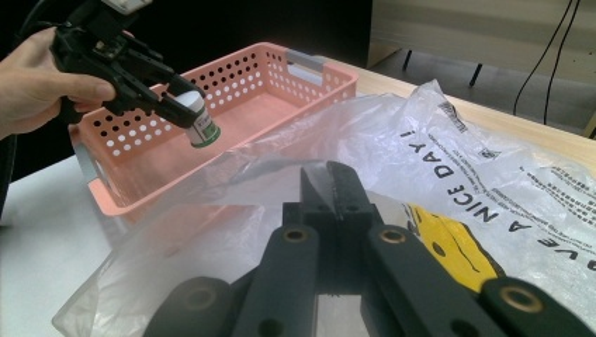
more distant: the spot at (495, 295) or the small white bottle at pixel (204, 129) ... the small white bottle at pixel (204, 129)
true distance the spot at (30, 245) to the small white bottle at pixel (204, 129) ... 240 mm
deeper object, the spot at (562, 232) vs the spot at (496, 104) ... the spot at (496, 104)
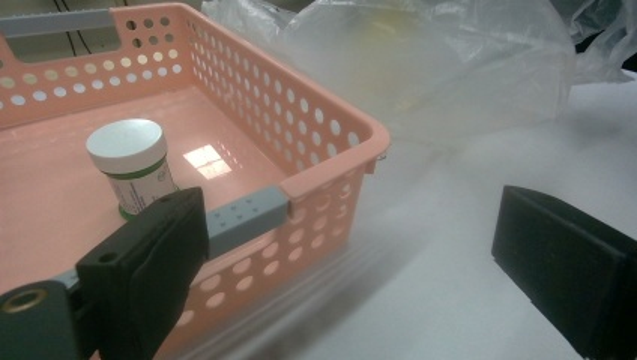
more distant: the spot at (410, 186) or the jar at pixel (131, 161) ... the spot at (410, 186)
true distance the jar at pixel (131, 161) to the spot at (314, 216) ... 107 mm
deeper object, the spot at (314, 216) vs the spot at (254, 86) ... the spot at (254, 86)
